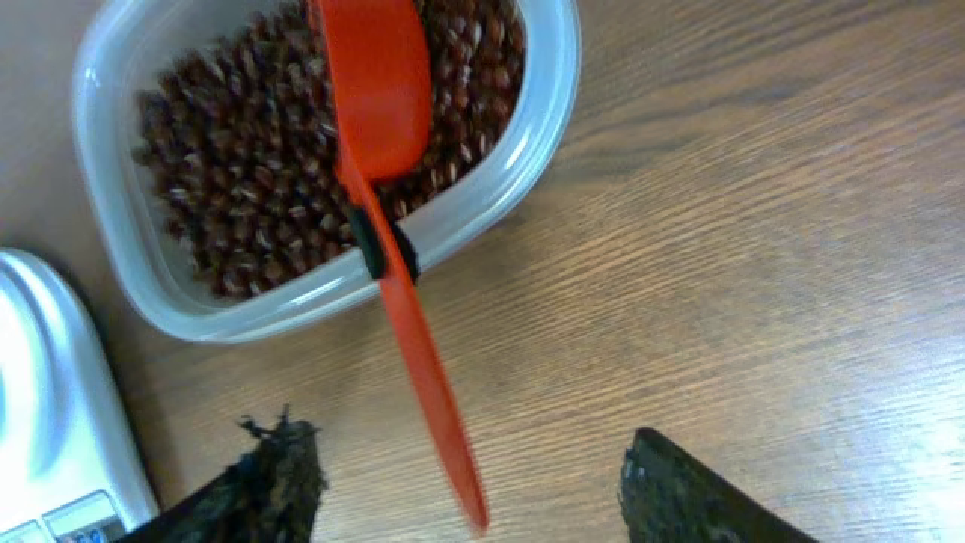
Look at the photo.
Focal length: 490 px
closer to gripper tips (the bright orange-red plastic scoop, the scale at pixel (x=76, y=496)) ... the bright orange-red plastic scoop
